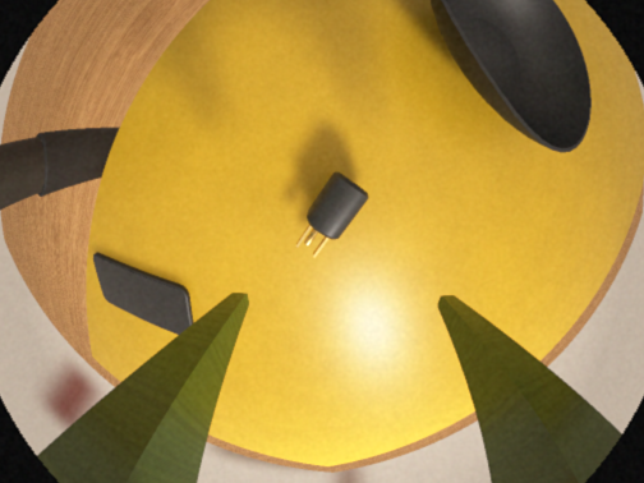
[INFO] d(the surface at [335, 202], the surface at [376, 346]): 169 mm.
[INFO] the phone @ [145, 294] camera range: 177 mm.
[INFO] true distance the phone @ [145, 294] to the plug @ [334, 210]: 214 mm.
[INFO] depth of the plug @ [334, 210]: 119 mm.
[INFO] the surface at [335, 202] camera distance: 118 mm.
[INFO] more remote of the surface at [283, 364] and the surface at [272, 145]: The surface at [283, 364].
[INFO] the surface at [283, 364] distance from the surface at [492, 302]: 250 mm.
